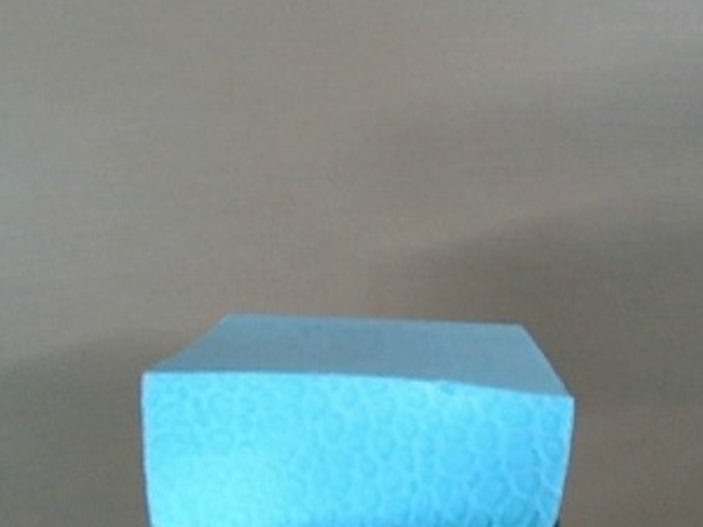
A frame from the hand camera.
| Distance (the surface at [547, 427], the surface at [631, 223]) (meters) | 0.18 |
| camera depth of the surface at [626, 139] (meters) | 0.29 |
| Euclidean the surface at [319, 50]–the surface at [626, 139] (meters) | 0.10 |
| deeper object, the surface at [547, 427] vs the surface at [319, 50] | surface at [319, 50] |
| camera-to-surface at [120, 432] distance (meters) | 0.29 |
| the surface at [66, 127] z-depth (meters) | 0.29 |
